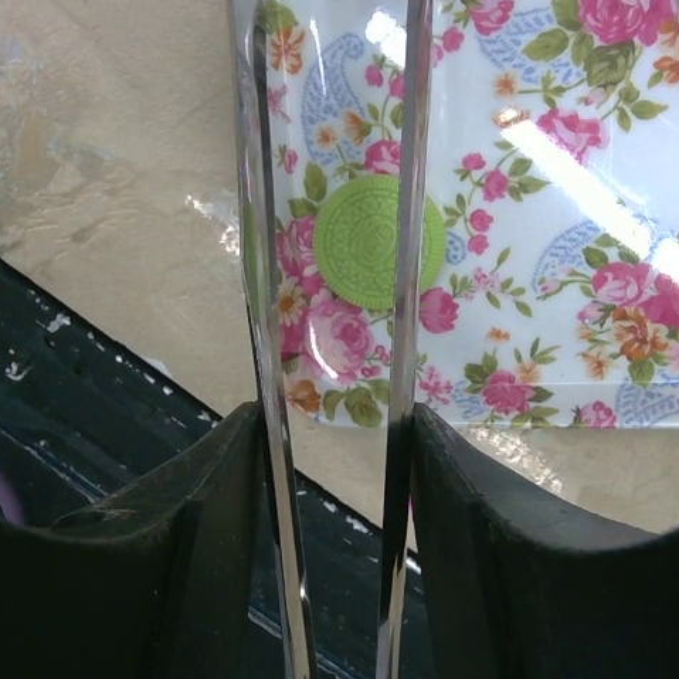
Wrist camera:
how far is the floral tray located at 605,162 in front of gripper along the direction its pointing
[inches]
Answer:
approx. 2.8 inches
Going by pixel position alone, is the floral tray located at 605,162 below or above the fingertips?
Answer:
above
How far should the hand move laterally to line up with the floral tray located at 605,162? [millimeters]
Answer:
right: 82 millimeters
